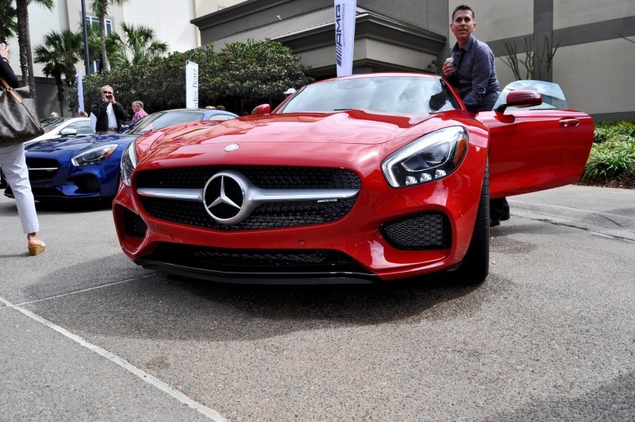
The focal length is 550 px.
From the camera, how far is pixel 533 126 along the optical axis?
4.16 meters

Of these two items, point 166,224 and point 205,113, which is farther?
point 205,113

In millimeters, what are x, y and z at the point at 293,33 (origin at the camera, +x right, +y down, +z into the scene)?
(-842, -6158, 19141)

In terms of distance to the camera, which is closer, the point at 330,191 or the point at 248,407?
the point at 248,407

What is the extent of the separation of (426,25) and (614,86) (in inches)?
289

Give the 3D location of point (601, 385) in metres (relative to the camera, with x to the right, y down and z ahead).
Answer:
(1.01, 0.62, 1.95)

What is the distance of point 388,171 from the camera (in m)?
2.50

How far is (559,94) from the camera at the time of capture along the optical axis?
6812 millimetres

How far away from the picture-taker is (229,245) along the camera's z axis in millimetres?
2582

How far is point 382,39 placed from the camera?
58.2 feet

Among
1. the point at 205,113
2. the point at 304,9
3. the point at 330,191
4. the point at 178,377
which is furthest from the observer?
the point at 304,9

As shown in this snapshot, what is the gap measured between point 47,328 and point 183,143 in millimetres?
1143

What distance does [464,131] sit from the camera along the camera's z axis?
9.18 feet

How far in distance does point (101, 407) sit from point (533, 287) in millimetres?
2333

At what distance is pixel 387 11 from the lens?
72.4 ft

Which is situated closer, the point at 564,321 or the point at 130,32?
the point at 564,321

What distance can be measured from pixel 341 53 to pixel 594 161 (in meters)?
5.05

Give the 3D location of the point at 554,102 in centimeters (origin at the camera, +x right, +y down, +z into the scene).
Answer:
(288, -131, 668)

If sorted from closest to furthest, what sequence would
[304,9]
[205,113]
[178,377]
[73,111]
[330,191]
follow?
1. [178,377]
2. [330,191]
3. [205,113]
4. [304,9]
5. [73,111]

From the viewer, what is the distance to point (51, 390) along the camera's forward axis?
1952 millimetres

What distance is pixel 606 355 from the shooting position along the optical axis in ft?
7.23

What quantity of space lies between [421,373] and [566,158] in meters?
2.94

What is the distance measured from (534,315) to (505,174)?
5.45 feet
